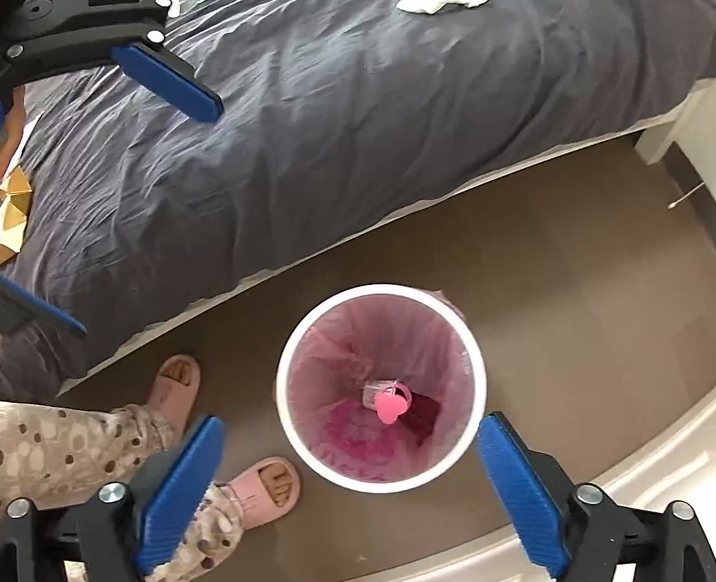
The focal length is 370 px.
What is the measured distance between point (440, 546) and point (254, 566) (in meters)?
0.410

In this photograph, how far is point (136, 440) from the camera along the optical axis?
1.889ft

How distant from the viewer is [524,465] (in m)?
0.081

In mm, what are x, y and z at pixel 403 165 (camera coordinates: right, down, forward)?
(45, -125, 353)

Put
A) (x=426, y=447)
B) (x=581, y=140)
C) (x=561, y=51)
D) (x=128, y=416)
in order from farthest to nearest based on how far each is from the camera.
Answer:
(x=128, y=416) → (x=426, y=447) → (x=581, y=140) → (x=561, y=51)

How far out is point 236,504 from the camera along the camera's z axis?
23.75 inches

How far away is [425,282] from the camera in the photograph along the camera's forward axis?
2.376 ft

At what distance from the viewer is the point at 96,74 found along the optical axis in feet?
1.332

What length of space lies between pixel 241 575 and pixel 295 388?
572 millimetres

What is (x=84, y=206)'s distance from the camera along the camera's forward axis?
1.065ft

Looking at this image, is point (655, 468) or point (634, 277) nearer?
point (655, 468)

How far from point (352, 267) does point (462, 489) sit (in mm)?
496

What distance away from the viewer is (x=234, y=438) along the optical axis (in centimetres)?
70.3

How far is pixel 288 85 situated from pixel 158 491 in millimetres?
354

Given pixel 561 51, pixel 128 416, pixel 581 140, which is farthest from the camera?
pixel 128 416

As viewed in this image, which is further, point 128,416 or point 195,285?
point 128,416

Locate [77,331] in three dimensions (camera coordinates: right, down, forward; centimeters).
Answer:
(-35.8, 4.4, 37.3)

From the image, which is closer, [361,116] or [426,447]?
[361,116]

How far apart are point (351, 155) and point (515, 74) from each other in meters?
0.190

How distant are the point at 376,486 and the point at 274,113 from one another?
409 mm

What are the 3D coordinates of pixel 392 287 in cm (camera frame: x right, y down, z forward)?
(4.2, -0.5, 45.5)

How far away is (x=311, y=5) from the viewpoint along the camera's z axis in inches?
14.07

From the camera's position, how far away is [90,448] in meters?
0.450
